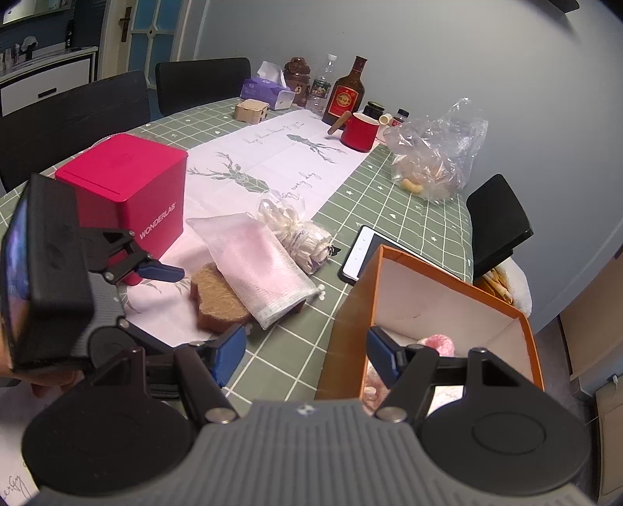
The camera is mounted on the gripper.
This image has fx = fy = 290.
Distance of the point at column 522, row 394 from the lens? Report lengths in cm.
It's 5.3 cm away.

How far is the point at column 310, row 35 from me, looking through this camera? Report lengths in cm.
Roughly 85.2 cm.

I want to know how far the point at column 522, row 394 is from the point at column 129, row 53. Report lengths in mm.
Best guess: 2187 mm.

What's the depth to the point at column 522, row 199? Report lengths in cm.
Somewhere near 89.1 cm.

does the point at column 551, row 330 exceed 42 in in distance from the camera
yep

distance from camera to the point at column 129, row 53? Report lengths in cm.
124.8 cm from the camera.

